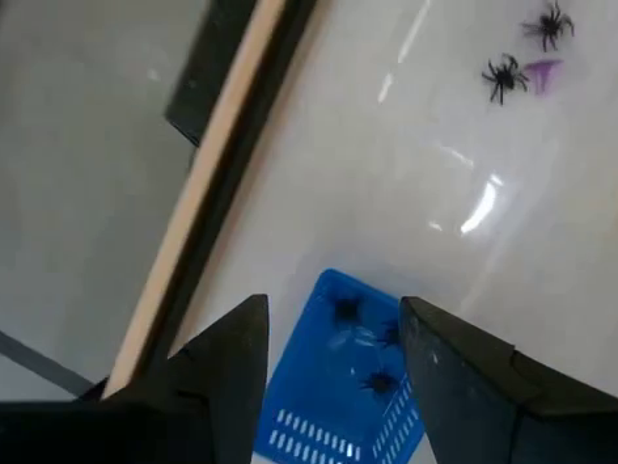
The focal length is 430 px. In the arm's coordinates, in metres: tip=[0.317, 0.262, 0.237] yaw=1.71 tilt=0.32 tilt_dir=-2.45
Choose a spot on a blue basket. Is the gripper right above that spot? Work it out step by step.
Blue basket: at (335, 426)
Going straight down, the gripper lands at: (362, 242)
Error right in the image ≈ -0.021 m
Error up in the image ≈ -0.158 m
Image right, in the arm's axes = (cos(yaw), sin(yaw)) = (cos(1.71), sin(1.71)) = (-0.139, 0.990)
Image up, in the arm's axes = (-sin(yaw), cos(yaw)) = (-0.990, -0.139)
Move = error right × image right + error up × image up = -0.021 × (-0.139, 0.990) + (-0.158) × (-0.990, -0.139) = (0.159, 0.001) m
Target = tip + move = (0.317, 0.262) + (0.159, 0.001) = (0.476, 0.263) m
Length of the move = √(0.159² + 0.001²) = 0.159 m
Lined up (within 0.02 m)? 0.159 ≥ 0.02, so no
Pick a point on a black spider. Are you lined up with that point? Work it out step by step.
Black spider: at (553, 21)
Going straight down, the gripper lands at: (362, 242)
Error right in the image ≈ 0.136 m
Error up in the image ≈ 0.161 m
Image right, in the arm's axes = (cos(yaw), sin(yaw)) = (cos(1.71), sin(1.71)) = (-0.139, 0.990)
Image up, in the arm's axes = (-sin(yaw), cos(yaw)) = (-0.990, -0.139)
Move = error right × image right + error up × image up = 0.136 × (-0.139, 0.990) + 0.161 × (-0.990, -0.139) = (-0.178, 0.112) m
Target = tip + move = (0.317, 0.262) + (-0.178, 0.112) = (0.139, 0.374) m
Length of the move = √((-0.178)² + 0.112²) = 0.210 m
Lined up (within 0.02 m)? 0.210 ≥ 0.02, so no
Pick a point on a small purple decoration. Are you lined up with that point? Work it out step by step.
Small purple decoration: at (538, 70)
Going straight down, the gripper lands at: (362, 242)
Error right in the image ≈ 0.128 m
Error up in the image ≈ 0.127 m
Image right, in the arm's axes = (cos(yaw), sin(yaw)) = (cos(1.71), sin(1.71)) = (-0.139, 0.990)
Image up, in the arm's axes = (-sin(yaw), cos(yaw)) = (-0.990, -0.139)
Move = error right × image right + error up × image up = 0.128 × (-0.139, 0.990) + 0.127 × (-0.990, -0.139) = (-0.144, 0.109) m
Target = tip + move = (0.317, 0.262) + (-0.144, 0.109) = (0.173, 0.371) m
Length of the move = √((-0.144)² + 0.109²) = 0.181 m
Lined up (within 0.02 m)? 0.181 ≥ 0.02, so no
